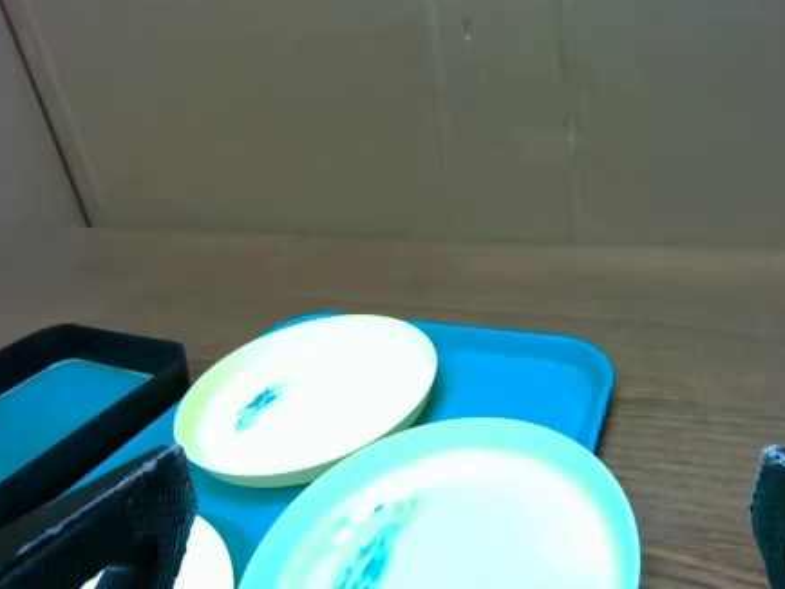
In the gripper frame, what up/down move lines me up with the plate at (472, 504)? down by 18.0 cm
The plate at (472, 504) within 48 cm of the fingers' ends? yes
